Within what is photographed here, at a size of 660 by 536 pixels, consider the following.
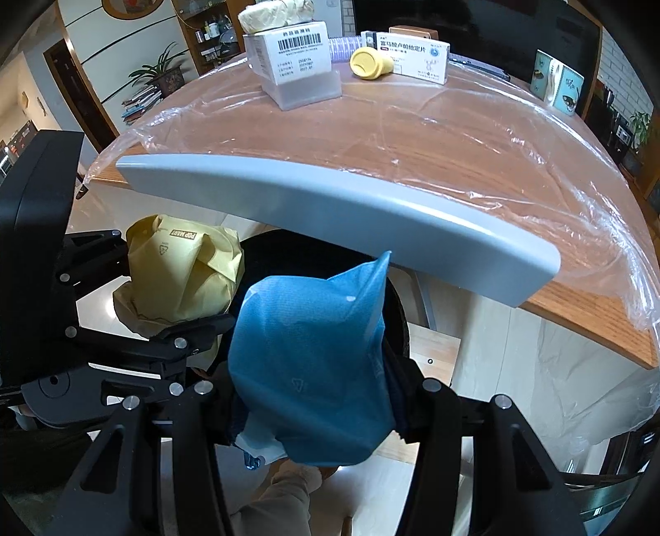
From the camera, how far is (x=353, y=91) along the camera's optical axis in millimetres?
176

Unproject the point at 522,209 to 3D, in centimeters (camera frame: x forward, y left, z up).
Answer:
(9.6, -10.7, 3.5)

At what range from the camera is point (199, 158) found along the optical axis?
0.383 ft

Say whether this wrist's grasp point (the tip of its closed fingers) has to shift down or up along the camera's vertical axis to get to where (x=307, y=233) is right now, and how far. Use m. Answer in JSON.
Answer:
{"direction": "up", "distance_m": 0.058}

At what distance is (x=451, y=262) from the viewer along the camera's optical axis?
0.091 meters

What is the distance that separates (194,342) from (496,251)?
14.8 centimetres

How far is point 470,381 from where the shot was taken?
0.730 m

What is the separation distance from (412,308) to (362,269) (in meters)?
0.841

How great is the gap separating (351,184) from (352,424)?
8.6 cm

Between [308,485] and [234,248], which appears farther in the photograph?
[308,485]

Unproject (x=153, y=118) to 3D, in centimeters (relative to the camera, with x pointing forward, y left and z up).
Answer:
(23.8, 22.1, 21.6)

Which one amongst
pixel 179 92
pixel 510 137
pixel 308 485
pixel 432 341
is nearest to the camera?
pixel 510 137

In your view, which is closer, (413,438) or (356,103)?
(413,438)

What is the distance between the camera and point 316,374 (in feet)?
0.265

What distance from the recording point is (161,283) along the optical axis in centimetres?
11.7

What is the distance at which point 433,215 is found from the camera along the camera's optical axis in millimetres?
80

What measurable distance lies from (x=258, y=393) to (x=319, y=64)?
0.674 feet

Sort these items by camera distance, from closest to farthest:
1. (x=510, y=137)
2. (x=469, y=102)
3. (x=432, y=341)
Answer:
1. (x=510, y=137)
2. (x=469, y=102)
3. (x=432, y=341)

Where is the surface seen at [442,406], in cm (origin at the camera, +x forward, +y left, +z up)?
(6.4, -3.9, -4.0)

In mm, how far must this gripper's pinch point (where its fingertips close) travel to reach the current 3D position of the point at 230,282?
63

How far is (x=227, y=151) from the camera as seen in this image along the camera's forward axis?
14.9cm

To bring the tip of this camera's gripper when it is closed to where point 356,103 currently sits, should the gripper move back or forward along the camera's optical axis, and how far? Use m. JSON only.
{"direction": "forward", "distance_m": 0.033}

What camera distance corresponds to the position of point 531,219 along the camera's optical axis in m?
0.093

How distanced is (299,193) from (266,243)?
7.24 inches

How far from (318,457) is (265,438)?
0.023 meters

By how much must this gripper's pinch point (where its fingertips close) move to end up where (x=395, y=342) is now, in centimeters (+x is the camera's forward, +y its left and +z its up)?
(8.4, -6.8, -2.1)

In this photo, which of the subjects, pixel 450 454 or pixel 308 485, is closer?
pixel 450 454
